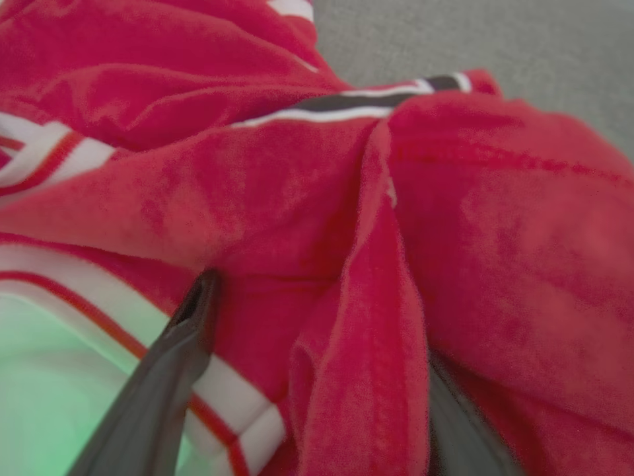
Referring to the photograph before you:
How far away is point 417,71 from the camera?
11.6 cm

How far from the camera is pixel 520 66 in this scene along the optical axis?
0.394ft

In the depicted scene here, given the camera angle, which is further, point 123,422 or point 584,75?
point 584,75

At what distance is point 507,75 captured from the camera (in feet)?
0.389

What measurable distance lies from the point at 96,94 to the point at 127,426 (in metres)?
0.099

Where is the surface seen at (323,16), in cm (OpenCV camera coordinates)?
(0.3, -8.4, 12.0)

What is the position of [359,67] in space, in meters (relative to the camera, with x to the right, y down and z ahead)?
(0.015, -0.061, 0.115)

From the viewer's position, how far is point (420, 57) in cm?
11.7

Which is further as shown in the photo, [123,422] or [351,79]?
[351,79]

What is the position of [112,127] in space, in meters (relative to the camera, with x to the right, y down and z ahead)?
(-0.067, -0.036, 0.099)

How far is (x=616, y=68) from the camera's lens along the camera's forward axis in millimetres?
124

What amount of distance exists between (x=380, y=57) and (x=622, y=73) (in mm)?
93

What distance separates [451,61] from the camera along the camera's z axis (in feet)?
0.387

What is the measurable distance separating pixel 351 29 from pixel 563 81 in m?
0.079

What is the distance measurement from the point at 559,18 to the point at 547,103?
0.042 m

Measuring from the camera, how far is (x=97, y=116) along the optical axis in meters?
0.097

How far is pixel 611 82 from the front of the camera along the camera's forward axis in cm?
12.2

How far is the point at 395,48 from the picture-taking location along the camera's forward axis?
0.385ft

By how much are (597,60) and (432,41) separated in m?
0.064

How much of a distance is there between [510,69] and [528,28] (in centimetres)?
2.2
